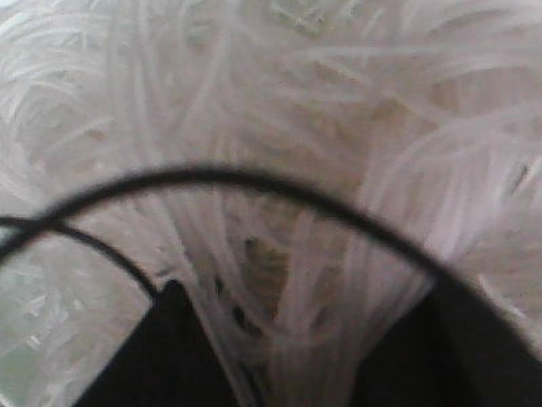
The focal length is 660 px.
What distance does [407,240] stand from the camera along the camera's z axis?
4.22 inches

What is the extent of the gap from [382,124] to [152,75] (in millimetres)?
49

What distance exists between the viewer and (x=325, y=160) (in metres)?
0.120

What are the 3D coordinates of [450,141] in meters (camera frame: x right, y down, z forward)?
(0.031, -0.011, 0.113)

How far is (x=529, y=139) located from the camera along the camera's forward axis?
0.379 feet

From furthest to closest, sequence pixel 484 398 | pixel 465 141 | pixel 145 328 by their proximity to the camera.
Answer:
1. pixel 465 141
2. pixel 145 328
3. pixel 484 398

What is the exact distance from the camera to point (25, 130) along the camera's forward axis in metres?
0.154

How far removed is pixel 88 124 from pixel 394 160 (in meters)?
0.071

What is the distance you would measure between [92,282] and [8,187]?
31 mm

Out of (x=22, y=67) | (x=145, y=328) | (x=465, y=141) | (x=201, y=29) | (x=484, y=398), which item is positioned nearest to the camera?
(x=484, y=398)

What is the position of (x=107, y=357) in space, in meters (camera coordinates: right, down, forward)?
(-0.034, 0.032, 0.147)

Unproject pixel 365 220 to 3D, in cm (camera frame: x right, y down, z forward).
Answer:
(1.5, 0.3, 10.7)

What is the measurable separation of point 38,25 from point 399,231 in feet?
0.331

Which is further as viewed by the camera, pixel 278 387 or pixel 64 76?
pixel 64 76

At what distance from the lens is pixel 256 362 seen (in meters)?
0.101

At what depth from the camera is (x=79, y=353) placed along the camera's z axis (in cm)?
15.2

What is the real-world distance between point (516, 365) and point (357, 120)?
0.055 metres

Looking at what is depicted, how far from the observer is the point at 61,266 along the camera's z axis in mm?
152

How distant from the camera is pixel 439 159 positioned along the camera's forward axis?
113mm

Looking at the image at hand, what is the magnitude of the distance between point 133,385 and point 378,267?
39mm

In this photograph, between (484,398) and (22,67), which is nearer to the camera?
(484,398)

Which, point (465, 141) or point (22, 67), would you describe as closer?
point (465, 141)

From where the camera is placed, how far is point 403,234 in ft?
0.367
